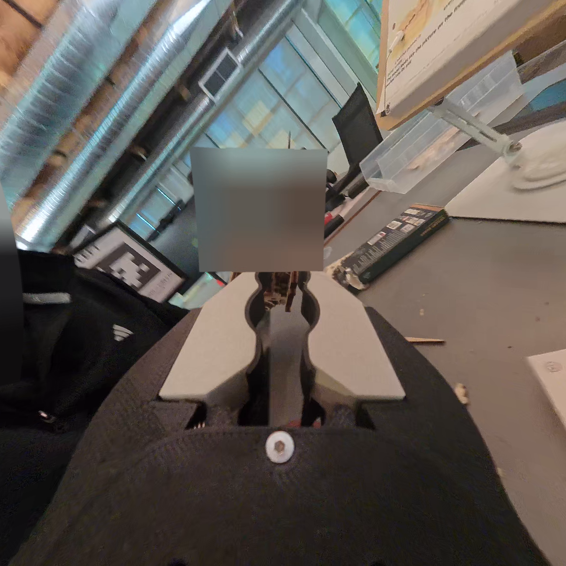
<question>Compute the depth of point (142, 4) in camera coordinates.</question>
<answer>It's about 206 cm away.</answer>
<question>Point (212, 529) vs point (51, 332): is the first one farther from the camera? Reply YES or NO.</question>
<answer>NO</answer>
<question>Okay, point (19, 421) versus point (423, 178): which one's closer to the camera?</question>
<answer>Point (19, 421), by the look of it.</answer>
<question>ok so point (433, 293) and point (376, 555), which one is further away from the camera in this shot</question>
<answer>The farther one is point (433, 293).</answer>
